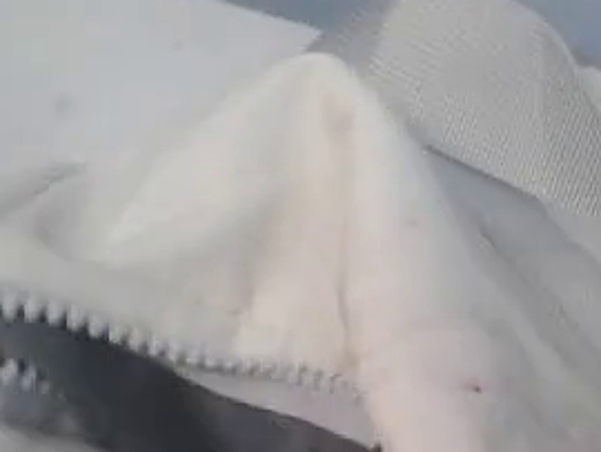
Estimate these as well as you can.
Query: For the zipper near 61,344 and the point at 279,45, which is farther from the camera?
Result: I think the point at 279,45.
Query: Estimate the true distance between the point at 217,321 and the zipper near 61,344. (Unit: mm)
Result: Roughly 29 millimeters.
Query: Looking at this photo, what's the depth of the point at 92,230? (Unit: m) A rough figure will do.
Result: The point at 92,230 sits about 0.20 meters away.
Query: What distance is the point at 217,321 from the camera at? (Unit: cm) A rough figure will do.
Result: 20 centimeters.
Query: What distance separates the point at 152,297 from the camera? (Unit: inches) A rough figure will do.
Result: I'd estimate 8 inches.
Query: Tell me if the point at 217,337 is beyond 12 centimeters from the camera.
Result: Yes.
